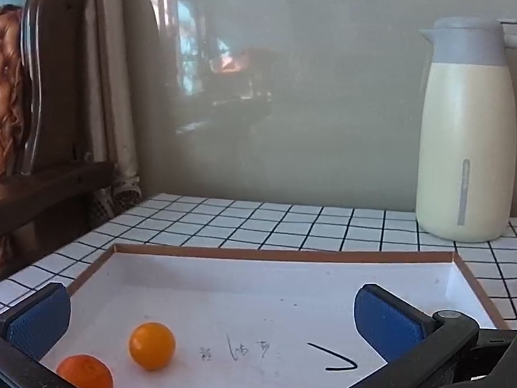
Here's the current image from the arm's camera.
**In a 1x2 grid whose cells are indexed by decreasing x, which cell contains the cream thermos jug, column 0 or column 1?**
column 0

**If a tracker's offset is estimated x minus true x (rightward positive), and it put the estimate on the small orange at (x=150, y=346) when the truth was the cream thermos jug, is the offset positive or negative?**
negative

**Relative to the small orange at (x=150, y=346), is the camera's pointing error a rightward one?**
yes

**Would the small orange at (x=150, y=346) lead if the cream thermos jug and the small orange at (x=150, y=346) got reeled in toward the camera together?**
yes

